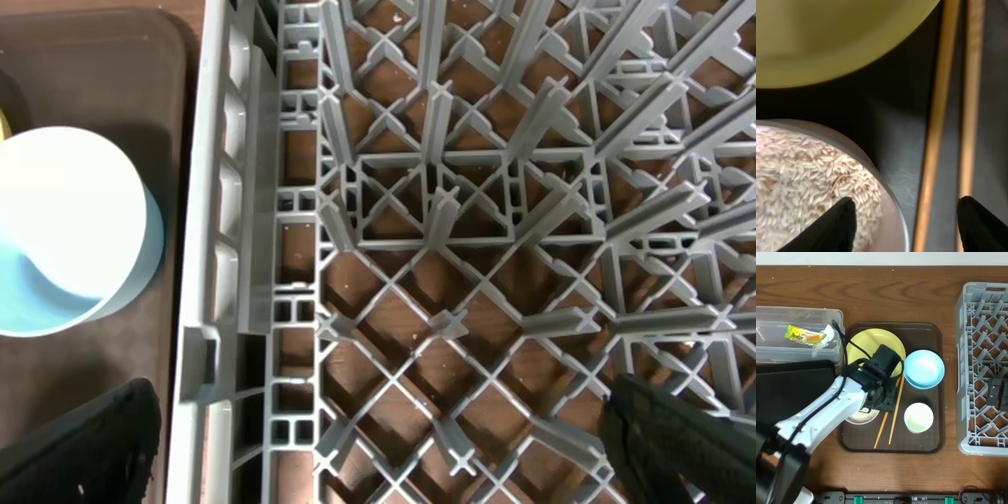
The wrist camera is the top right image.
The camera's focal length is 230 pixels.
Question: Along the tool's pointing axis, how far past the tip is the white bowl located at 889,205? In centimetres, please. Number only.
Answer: 2.9

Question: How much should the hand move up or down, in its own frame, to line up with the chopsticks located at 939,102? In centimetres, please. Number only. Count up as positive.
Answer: 2.8

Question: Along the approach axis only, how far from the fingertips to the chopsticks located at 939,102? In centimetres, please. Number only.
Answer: 5.2

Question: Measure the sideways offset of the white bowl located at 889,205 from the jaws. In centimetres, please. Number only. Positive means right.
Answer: -0.8

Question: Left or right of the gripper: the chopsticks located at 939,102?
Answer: right

